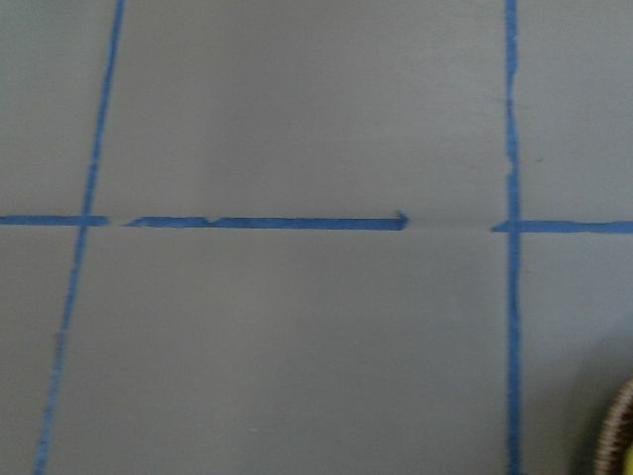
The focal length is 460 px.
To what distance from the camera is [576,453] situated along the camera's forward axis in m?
0.34

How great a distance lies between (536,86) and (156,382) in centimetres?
42.5

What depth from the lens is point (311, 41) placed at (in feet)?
1.47

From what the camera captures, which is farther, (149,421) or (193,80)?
(193,80)

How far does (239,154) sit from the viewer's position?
1.428ft

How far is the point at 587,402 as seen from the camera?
0.35 meters

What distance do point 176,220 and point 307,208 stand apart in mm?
125

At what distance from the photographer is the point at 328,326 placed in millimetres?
389

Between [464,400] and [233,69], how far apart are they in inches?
14.50

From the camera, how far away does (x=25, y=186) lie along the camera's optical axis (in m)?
0.47

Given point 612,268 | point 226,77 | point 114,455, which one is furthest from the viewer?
point 226,77

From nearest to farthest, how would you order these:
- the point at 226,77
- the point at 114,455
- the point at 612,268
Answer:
the point at 612,268
the point at 114,455
the point at 226,77

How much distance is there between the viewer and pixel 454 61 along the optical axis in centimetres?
42.1

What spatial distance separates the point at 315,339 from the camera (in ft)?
1.27

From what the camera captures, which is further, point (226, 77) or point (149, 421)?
point (226, 77)

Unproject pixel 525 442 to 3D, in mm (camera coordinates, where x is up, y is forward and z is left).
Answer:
(-158, 348, -159)

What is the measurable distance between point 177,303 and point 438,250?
0.774 feet

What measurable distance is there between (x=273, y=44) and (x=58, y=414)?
401mm

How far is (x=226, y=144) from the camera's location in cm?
43.9

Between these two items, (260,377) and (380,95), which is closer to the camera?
(260,377)

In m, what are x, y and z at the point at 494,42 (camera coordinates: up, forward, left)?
(0.178, 0.418, -0.161)

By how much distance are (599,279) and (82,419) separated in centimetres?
45.4

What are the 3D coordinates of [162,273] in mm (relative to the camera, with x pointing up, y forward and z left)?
(-35, 422, 143)
